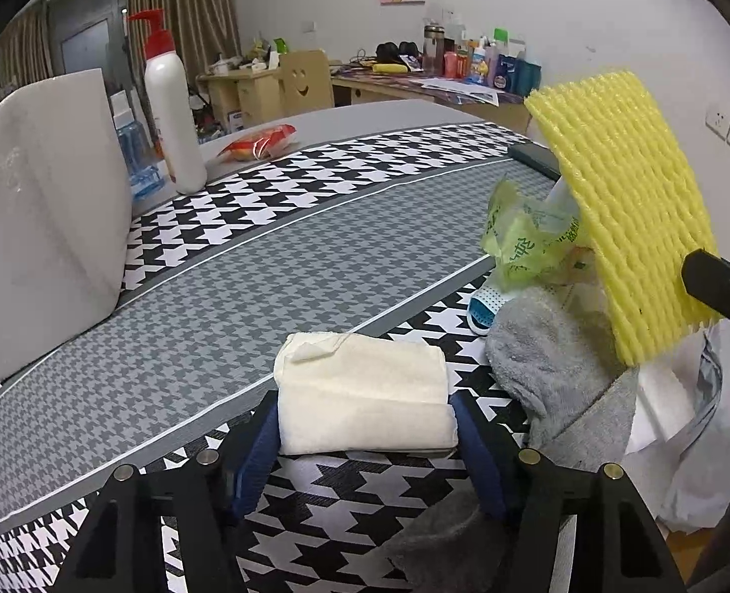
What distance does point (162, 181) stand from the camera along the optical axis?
0.920 ft

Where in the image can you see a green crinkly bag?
[526, 236]

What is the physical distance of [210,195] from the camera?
0.25 meters

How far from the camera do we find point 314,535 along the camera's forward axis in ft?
0.28

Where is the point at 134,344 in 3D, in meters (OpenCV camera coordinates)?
(-0.133, 0.026, 0.142)

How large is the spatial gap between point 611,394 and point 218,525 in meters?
0.13

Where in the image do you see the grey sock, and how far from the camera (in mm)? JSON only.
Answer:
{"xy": [546, 362], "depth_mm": 114}

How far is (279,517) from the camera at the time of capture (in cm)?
9.1

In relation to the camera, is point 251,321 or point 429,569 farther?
point 251,321

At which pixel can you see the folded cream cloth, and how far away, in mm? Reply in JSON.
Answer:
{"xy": [363, 400], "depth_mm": 110}

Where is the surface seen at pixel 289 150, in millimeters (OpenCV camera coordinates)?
(-85, -166, 316)

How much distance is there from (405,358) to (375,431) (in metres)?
0.03

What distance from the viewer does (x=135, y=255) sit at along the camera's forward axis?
19.7 cm

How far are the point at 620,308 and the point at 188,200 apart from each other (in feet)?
1.05

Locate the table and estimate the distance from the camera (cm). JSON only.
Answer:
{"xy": [245, 287], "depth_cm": 17.1}

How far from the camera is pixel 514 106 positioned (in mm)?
786

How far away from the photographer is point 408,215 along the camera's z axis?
0.723 feet

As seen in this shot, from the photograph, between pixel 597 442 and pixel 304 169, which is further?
pixel 304 169

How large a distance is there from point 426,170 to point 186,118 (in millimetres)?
231

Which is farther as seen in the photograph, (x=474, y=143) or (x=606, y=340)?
(x=474, y=143)

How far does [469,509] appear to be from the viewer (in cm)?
9.2
